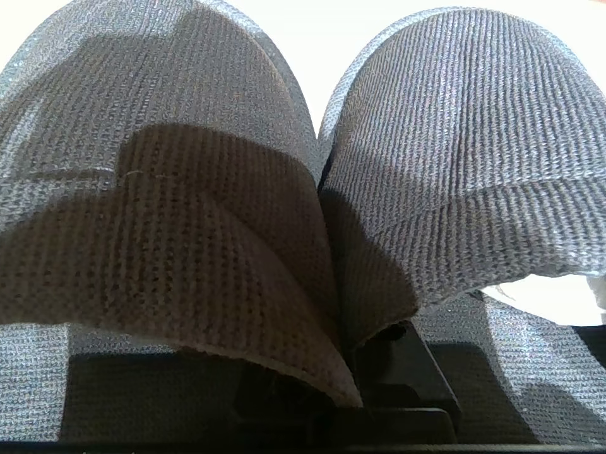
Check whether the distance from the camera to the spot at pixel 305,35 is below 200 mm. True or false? false
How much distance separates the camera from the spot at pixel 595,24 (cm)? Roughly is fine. 44 cm
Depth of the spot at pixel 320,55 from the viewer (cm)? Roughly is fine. 43 cm
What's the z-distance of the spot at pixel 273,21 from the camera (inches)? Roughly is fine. 16 in
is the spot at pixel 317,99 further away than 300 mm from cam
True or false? true
